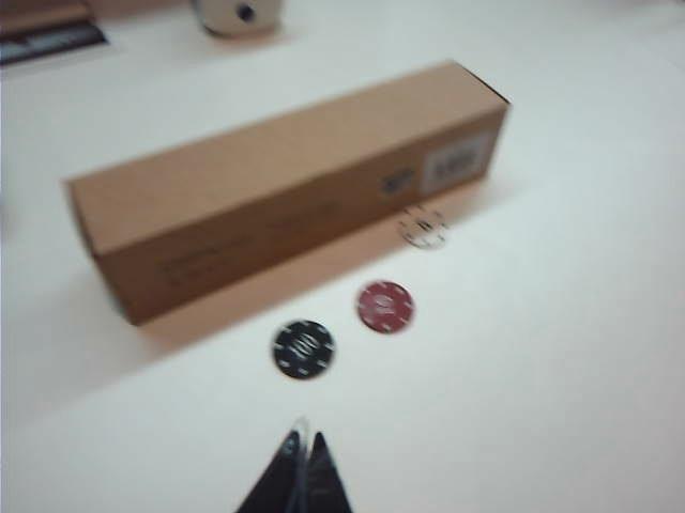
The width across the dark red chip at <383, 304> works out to 3.7 centimetres.
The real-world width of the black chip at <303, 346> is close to 3.6 centimetres.
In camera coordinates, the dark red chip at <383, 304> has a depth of 32.0 centimetres.
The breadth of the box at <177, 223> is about 8.8 centimetres.
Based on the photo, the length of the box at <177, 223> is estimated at 28.4 centimetres.
